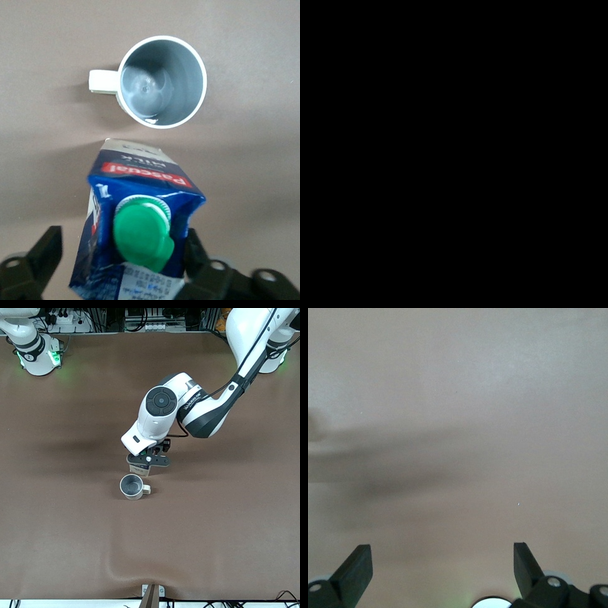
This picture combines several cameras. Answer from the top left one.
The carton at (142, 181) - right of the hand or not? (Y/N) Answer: Y
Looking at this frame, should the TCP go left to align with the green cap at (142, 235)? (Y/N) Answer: N
